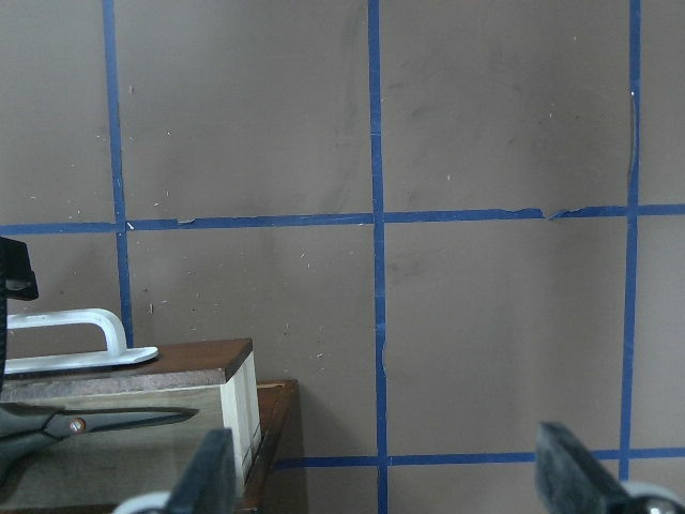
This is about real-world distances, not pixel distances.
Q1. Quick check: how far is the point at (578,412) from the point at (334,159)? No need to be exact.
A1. 338 millimeters

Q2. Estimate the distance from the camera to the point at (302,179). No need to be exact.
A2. 461 millimeters

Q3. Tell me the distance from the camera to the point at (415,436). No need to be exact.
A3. 484 millimeters

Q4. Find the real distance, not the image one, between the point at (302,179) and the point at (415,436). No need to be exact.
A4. 270 millimeters

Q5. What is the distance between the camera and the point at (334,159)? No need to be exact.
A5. 458 millimeters

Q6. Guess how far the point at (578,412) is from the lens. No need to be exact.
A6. 480 millimeters

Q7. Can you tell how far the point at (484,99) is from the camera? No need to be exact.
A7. 452 millimeters

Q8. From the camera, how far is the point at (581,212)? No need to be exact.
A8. 461 millimeters

